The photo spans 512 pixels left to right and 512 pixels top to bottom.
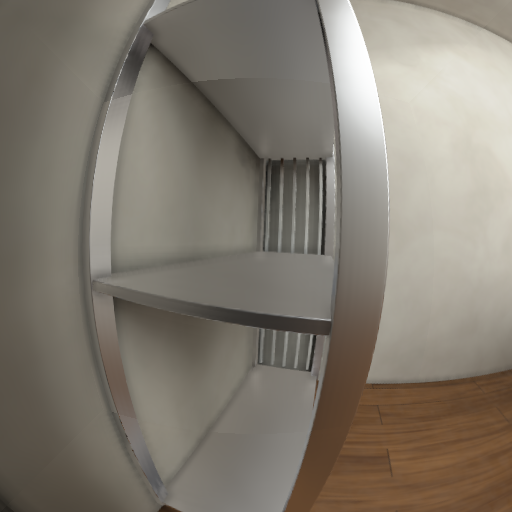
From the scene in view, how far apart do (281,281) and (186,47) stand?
44.3 centimetres

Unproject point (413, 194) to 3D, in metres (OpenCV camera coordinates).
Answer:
(0.683, -0.267, 0.793)

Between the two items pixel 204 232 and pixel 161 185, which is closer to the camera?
pixel 161 185

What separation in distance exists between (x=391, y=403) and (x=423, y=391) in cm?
21.2

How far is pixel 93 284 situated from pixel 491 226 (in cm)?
141.8

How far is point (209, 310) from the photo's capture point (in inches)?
6.98

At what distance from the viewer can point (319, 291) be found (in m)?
0.237

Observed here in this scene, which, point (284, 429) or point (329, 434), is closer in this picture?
point (329, 434)

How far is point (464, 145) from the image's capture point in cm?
67.4

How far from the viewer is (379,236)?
0.441 ft

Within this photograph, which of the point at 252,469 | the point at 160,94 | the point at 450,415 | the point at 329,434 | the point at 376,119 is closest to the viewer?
the point at 376,119

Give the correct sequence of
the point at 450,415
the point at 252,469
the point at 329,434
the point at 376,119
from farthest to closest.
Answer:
the point at 450,415, the point at 252,469, the point at 329,434, the point at 376,119

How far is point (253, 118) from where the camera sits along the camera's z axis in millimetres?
573

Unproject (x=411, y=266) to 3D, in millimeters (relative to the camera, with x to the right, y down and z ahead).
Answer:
(670, 45, 817)

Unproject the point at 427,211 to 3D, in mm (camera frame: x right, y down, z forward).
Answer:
(748, -194, 778)

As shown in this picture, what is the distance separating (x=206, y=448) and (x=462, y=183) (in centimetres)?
144.3

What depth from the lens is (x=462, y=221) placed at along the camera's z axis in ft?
2.367

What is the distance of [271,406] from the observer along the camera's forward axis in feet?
2.317

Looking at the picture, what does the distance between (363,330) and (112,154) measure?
333 millimetres

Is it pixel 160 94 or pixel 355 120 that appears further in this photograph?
pixel 160 94

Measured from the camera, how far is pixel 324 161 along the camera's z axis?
0.899 metres

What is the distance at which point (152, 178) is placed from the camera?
339 millimetres

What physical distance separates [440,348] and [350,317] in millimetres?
1118
